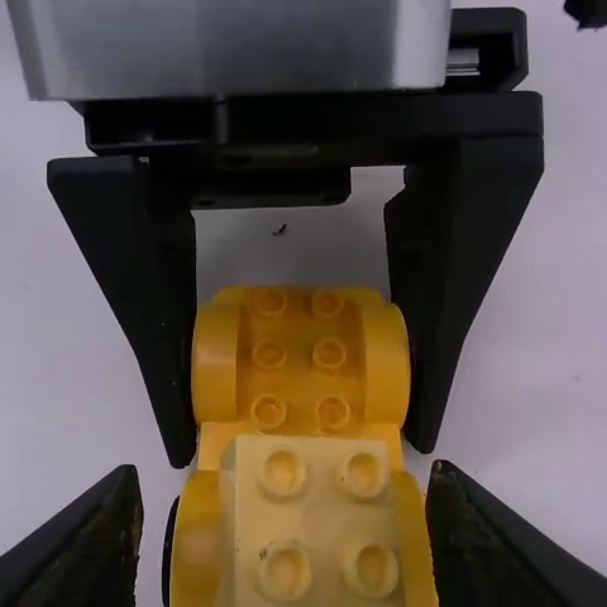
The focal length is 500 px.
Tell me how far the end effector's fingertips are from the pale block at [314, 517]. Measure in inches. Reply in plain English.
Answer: It's 0.3 in.
